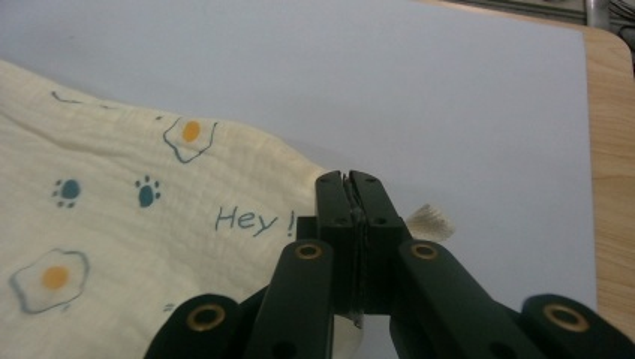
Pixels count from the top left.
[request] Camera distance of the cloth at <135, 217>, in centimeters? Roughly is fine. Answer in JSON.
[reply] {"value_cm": 17}
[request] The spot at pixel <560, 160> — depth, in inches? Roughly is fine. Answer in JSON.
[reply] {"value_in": 7}
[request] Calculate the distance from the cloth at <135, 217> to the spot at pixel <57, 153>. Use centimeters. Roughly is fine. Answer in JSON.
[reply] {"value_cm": 7}
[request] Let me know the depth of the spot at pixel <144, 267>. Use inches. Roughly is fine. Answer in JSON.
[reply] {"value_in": 6}
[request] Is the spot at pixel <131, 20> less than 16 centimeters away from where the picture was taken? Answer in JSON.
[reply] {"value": false}
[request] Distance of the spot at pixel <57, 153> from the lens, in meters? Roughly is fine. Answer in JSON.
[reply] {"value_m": 0.19}
